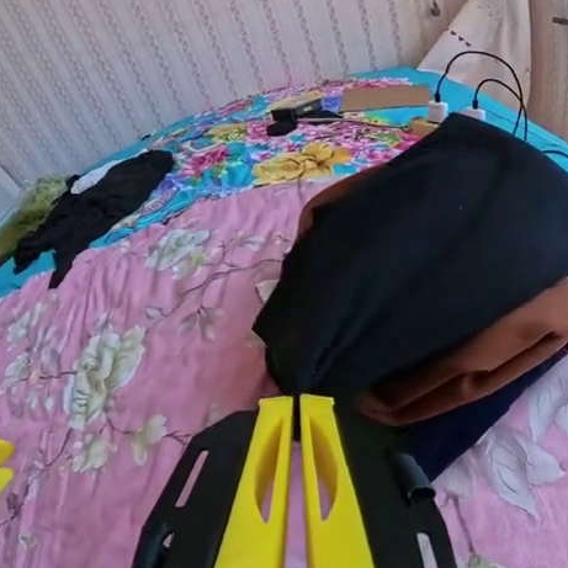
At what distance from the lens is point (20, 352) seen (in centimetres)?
66.6

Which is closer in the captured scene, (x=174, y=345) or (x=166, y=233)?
(x=174, y=345)

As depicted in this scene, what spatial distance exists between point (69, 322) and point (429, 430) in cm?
71.2

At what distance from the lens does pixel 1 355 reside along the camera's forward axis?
68.8 cm

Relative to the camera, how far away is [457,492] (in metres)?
0.247

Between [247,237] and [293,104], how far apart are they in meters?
0.853

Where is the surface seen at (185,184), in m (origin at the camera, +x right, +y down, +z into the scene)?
(-0.295, -0.316, 1.052)

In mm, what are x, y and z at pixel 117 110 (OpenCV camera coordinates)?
(-926, -1061, 1824)

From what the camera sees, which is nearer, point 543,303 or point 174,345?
point 543,303

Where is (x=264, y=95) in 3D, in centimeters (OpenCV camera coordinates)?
(-10.2, -100.3, 175.4)

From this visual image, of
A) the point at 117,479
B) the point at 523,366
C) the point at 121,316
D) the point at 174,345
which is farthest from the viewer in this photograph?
the point at 121,316

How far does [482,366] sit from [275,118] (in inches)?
48.31

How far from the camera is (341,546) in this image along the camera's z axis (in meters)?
0.056

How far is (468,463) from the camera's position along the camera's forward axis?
26.4 centimetres

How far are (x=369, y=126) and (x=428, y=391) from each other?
98.1cm

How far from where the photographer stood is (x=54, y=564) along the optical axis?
0.279 m

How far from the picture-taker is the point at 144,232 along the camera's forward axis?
856 millimetres

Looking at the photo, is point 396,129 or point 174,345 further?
point 396,129

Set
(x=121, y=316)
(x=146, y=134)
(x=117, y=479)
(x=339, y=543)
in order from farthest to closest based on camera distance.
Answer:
1. (x=146, y=134)
2. (x=121, y=316)
3. (x=117, y=479)
4. (x=339, y=543)

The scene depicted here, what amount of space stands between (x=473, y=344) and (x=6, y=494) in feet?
2.193

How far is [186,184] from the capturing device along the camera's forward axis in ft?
3.444

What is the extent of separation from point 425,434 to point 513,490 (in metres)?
0.107

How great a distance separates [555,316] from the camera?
22.4 cm
